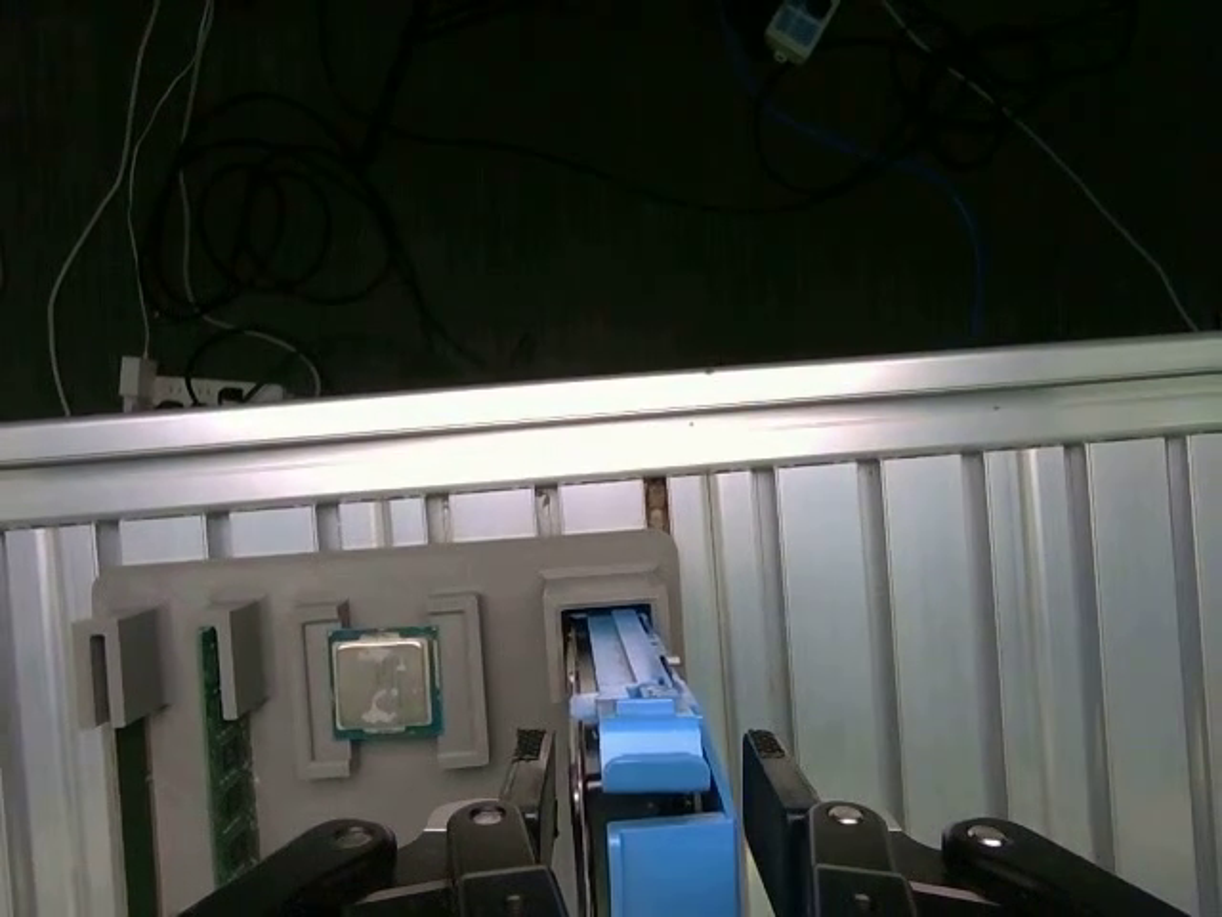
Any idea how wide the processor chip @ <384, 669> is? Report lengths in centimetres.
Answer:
About 3.5 centimetres.
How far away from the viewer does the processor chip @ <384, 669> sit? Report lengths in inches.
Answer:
About 10.0 inches.
